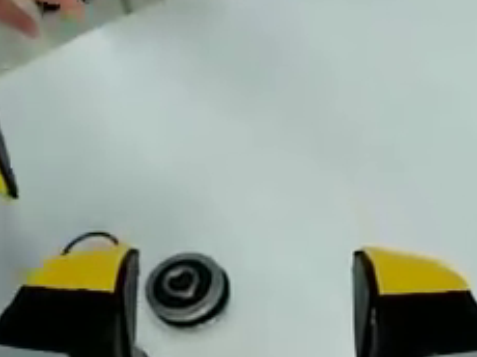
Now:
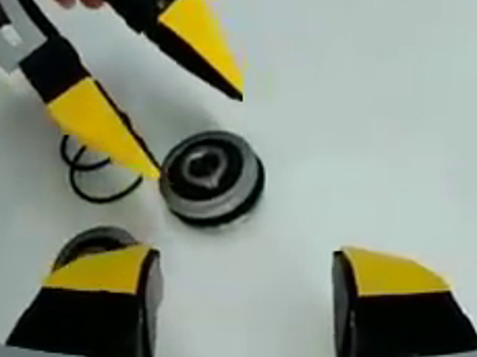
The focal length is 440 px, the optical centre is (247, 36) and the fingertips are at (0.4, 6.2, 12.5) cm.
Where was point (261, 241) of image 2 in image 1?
[230, 335]
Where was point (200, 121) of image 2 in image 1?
[176, 236]
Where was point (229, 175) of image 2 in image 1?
[201, 288]
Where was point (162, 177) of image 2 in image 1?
[146, 287]
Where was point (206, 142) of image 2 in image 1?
[181, 262]
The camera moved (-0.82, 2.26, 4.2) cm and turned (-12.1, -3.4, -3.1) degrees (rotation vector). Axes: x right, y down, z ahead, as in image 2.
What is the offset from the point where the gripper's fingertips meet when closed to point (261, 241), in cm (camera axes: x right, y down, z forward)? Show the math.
In image 1: (230, 335)
Lens distortion: too large to triangulate
Depth by eye ≈ 15.6 cm
Right of the camera ≈ 0.5 cm
Down from the camera ≈ 7.9 cm
Offset = (right, down, depth) − fingertips = (0.5, 7.9, 15.6) − (0.4, 6.2, 12.5) = (0.1, 1.7, 3.1) cm
Would the fingertips close on that exact spot? no
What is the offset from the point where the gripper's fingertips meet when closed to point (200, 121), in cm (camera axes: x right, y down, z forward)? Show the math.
In image 1: (176, 236)
Lens distortion: too large to triangulate
Depth by eye ≈ 21.7 cm
Right of the camera = (x − centre x) × depth ÷ focal length = (200 − 247) × 21.7 ÷ 440 = -2.3 cm
Down from the camera = (y − centre y) × depth ÷ focal length = (121 − 36) × 21.7 ÷ 440 = 4.2 cm
Offset = (right, down, depth) − fingertips = (-2.3, 4.2, 21.7) − (0.4, 6.2, 12.5) = (-2.7, -2.0, 9.2) cm
Would the fingertips close on that exact spot? no
